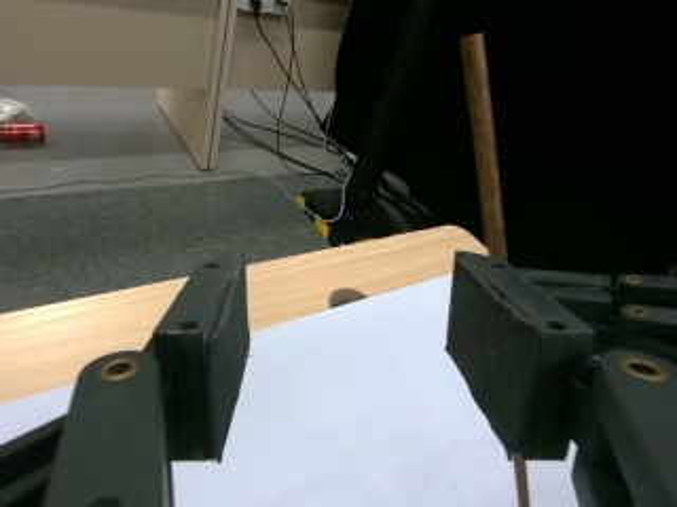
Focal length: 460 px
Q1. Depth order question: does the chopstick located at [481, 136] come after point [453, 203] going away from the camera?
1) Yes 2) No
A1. 2) No

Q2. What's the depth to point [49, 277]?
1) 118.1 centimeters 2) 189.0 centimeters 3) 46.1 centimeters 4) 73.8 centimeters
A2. 1) 118.1 centimeters

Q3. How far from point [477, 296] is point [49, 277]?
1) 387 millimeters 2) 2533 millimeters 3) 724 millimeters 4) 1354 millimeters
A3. 4) 1354 millimeters

